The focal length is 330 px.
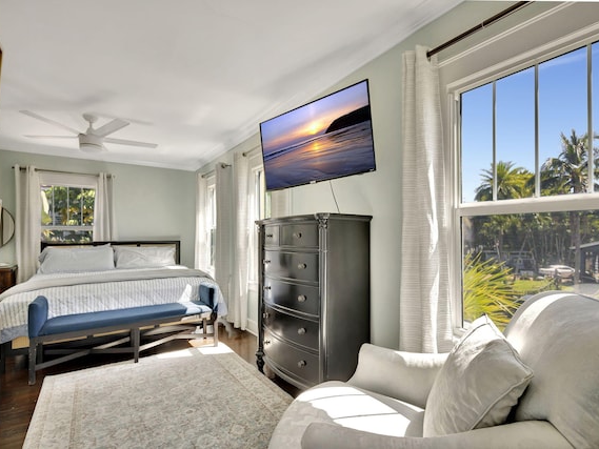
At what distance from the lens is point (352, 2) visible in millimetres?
1900

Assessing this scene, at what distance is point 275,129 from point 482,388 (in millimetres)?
2369

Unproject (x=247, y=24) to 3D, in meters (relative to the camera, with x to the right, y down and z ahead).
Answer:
(-0.33, -1.28, 2.09)

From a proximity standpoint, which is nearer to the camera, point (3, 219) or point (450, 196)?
point (450, 196)

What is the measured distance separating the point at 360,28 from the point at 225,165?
278cm

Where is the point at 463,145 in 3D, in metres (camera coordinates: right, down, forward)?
(0.93, -0.45, 1.90)

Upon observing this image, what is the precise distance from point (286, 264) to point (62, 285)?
2387mm

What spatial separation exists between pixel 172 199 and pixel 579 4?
5.70m

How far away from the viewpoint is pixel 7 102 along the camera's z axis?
317 cm

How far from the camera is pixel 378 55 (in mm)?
2325

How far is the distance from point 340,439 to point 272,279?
5.50ft

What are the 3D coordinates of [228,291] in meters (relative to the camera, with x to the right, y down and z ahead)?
(-0.97, 0.92, 4.45)

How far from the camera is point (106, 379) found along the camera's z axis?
2645 mm

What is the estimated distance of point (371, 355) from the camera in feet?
5.23

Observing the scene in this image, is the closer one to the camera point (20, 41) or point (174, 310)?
point (20, 41)

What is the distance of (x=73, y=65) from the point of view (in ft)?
8.37

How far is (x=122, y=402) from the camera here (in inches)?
89.5

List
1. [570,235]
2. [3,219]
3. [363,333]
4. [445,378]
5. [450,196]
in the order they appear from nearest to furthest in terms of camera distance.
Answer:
[445,378] < [570,235] < [450,196] < [363,333] < [3,219]

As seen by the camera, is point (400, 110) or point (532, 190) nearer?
point (532, 190)

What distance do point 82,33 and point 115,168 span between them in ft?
12.0

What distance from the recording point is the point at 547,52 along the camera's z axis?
4.97ft

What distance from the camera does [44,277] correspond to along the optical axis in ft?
12.5

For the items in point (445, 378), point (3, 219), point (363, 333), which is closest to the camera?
point (445, 378)
